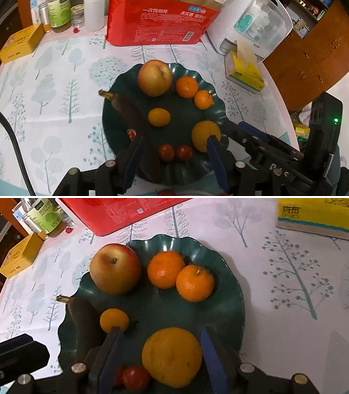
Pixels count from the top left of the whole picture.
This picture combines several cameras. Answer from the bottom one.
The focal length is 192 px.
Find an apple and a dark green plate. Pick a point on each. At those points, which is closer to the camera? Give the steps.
Apple: pixel (115, 268), depth ≈ 22.5 cm
Dark green plate: pixel (227, 316), depth ≈ 17.9 cm
Compare the depths: 17.9 < 22.5
Answer: dark green plate
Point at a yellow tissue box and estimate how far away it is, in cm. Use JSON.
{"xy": [318, 206], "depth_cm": 16.5}
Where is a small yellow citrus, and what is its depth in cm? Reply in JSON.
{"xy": [114, 319], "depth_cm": 21.5}
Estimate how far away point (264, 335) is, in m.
0.17
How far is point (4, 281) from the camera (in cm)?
103.5
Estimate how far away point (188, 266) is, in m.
0.21
